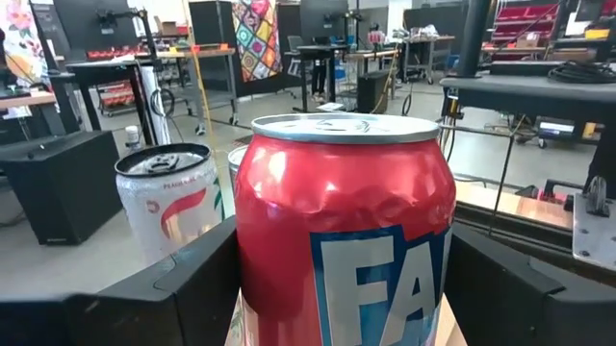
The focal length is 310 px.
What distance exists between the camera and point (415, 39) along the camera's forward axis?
5.31 metres

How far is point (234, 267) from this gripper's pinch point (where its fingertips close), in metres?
0.04

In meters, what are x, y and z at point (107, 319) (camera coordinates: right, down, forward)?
(-0.028, 0.020, 0.042)

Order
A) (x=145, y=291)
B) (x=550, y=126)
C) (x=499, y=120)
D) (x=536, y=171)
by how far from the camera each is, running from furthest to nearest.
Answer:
(x=499, y=120) → (x=550, y=126) → (x=536, y=171) → (x=145, y=291)

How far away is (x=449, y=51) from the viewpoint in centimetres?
558.6

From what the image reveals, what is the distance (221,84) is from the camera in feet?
13.84

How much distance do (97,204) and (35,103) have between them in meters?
0.73

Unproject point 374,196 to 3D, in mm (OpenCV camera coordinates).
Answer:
(14, 4, 66)

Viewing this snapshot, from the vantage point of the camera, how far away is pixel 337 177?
67 millimetres

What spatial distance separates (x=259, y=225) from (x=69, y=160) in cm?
228.8

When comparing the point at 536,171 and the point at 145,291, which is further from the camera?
the point at 536,171

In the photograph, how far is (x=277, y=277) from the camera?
0.07 m

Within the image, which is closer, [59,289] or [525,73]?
[525,73]

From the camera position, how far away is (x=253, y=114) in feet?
14.67

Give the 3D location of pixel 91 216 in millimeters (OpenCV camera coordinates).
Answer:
(-1442, 270, 2034)

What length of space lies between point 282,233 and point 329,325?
0.03 metres

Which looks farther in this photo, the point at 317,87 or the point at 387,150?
the point at 317,87

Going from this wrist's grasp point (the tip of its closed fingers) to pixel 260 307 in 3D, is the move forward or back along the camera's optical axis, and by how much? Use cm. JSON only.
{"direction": "back", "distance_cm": 2.7}

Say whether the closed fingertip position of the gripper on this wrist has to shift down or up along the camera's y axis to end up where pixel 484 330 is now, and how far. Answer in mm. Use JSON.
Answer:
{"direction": "down", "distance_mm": 19}

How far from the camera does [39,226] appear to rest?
188.8 cm

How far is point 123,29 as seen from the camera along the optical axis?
264.5 cm

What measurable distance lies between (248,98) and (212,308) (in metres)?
5.76

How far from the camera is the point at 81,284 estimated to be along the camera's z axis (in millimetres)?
1607

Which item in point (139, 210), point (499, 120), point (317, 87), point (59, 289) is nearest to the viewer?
point (139, 210)

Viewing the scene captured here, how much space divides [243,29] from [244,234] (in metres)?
5.86

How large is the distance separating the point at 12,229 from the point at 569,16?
496.4 cm

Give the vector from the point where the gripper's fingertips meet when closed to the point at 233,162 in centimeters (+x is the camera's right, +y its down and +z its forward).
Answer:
(-6.8, -2.9, 12.4)
